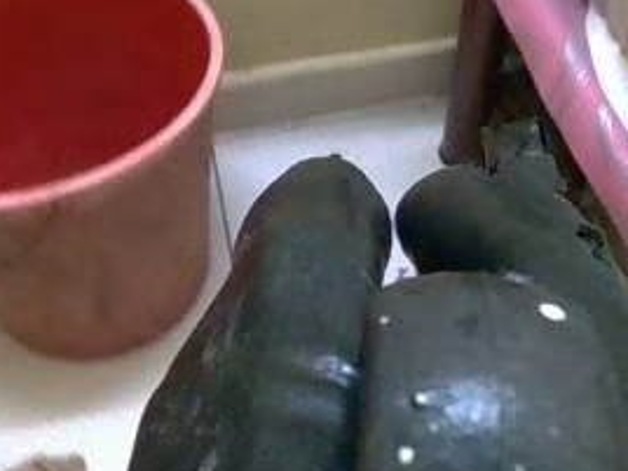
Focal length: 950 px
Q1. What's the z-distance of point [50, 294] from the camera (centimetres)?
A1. 79.8 centimetres or so.

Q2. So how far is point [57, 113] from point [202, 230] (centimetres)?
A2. approx 18.0 centimetres

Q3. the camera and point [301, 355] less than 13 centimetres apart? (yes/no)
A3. yes

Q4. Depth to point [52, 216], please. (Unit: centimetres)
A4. The depth is 70.6 centimetres.

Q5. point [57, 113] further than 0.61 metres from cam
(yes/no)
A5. yes

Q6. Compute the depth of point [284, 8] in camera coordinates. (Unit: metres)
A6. Depth: 0.952 metres.

